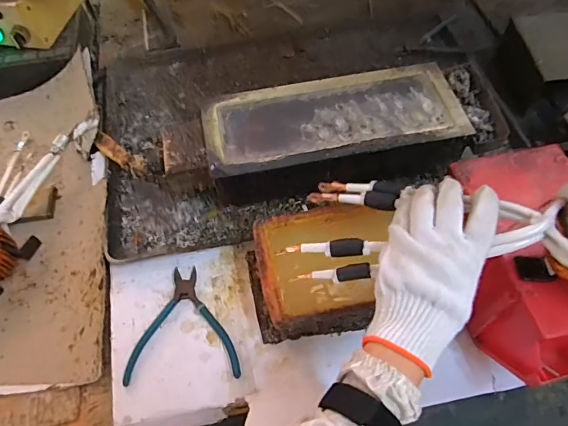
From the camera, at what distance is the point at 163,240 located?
57.5 cm

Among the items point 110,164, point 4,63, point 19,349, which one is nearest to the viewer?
point 19,349

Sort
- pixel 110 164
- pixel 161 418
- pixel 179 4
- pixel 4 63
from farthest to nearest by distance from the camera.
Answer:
pixel 179 4 > pixel 4 63 > pixel 110 164 > pixel 161 418

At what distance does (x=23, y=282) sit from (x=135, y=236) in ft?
0.53

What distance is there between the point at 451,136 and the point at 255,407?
399mm

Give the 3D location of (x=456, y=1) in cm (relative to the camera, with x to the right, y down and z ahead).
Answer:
(34.6, -42.4, 87.1)

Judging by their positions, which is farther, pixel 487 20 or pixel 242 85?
pixel 487 20

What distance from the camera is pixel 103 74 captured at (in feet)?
2.48

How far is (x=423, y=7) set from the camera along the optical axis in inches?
33.76

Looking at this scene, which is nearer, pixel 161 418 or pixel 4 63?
pixel 161 418

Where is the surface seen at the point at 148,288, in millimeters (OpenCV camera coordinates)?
(-169, 95, 544)

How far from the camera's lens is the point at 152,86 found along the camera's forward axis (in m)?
0.73

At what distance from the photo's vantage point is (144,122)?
0.69 meters

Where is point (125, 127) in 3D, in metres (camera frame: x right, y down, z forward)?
(-0.248, -0.133, 0.680)

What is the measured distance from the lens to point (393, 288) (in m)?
0.35

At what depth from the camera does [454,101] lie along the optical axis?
583mm

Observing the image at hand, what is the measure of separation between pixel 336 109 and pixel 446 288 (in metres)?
0.31

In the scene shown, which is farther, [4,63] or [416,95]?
[4,63]

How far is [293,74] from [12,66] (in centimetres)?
47.3

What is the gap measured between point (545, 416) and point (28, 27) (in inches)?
59.25

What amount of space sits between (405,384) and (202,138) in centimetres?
39.3

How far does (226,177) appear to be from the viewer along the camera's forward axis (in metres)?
0.53

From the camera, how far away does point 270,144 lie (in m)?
0.55
